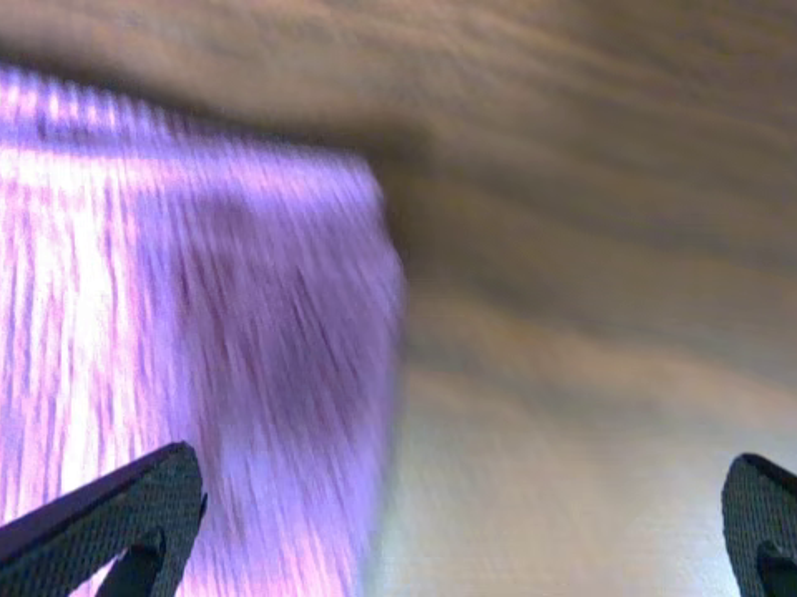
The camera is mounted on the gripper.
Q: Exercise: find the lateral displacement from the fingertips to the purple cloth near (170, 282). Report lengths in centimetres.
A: left: 6.5 cm
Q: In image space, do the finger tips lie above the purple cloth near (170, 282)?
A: no
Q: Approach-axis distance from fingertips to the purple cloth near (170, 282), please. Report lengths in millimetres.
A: 38 mm
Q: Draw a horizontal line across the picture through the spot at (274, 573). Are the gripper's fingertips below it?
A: no
